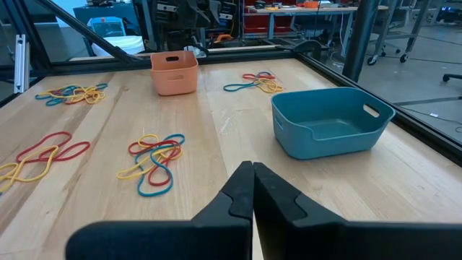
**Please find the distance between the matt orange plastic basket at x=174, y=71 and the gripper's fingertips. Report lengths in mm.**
410 mm

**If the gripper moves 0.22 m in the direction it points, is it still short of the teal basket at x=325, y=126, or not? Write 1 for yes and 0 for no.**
1

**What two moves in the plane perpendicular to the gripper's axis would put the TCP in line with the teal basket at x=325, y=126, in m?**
Right: 0.144 m; down: 0.071 m

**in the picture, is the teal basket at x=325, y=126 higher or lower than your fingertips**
Higher

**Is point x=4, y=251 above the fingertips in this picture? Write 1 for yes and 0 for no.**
0

